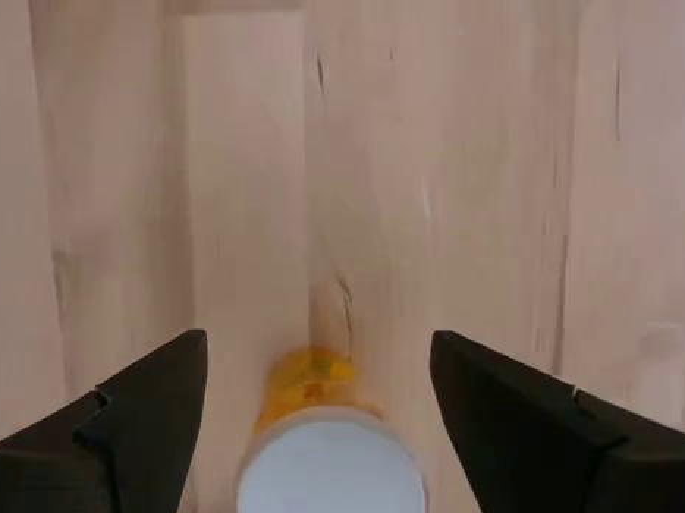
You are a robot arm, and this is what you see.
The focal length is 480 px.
fingertips to the bottle located at (326, 438): left: 0.0 centimeters, then down: 1.9 centimeters, then back: 0.9 centimeters
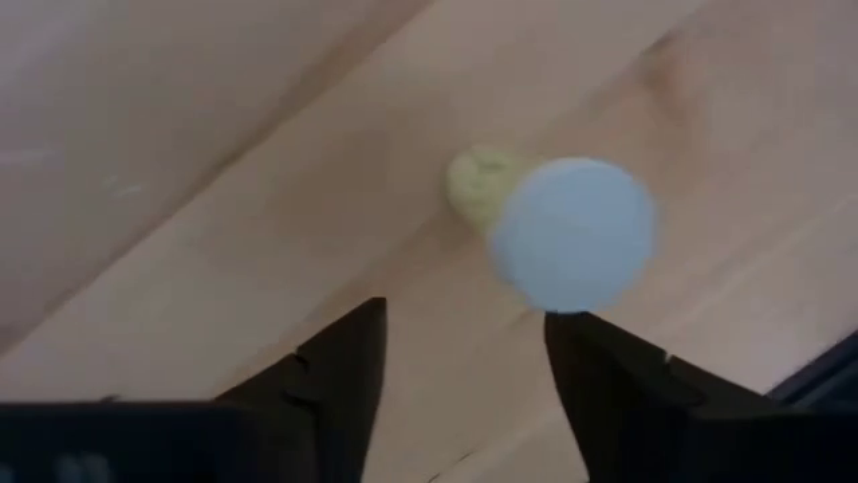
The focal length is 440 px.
fingertips to the small amber medicine bottle located at (571, 235): right: 1.3 centimeters, then up: 3.2 centimeters, then back: 2.8 centimeters
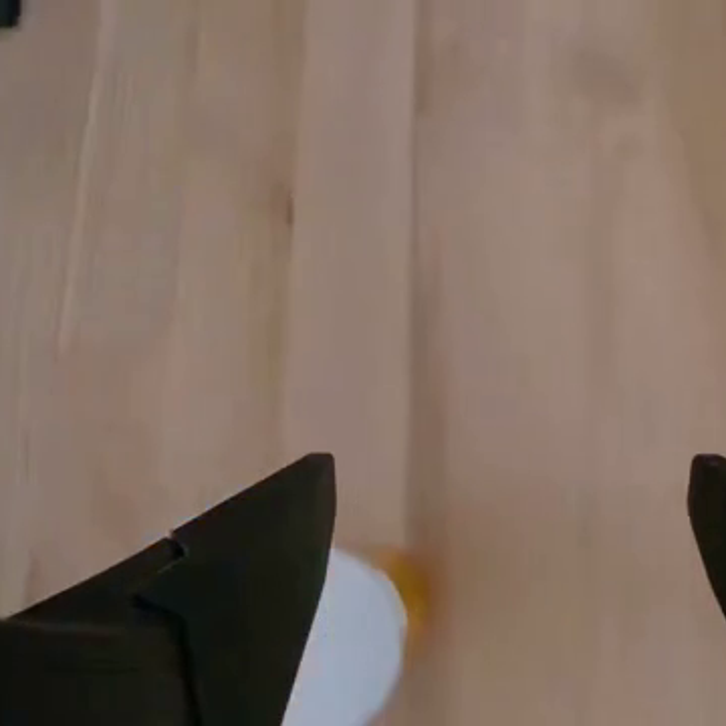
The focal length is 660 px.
fingertips to the cap located at (347, 638): left: 3.7 centimeters, then down: 5.8 centimeters, then forward: 2.6 centimeters
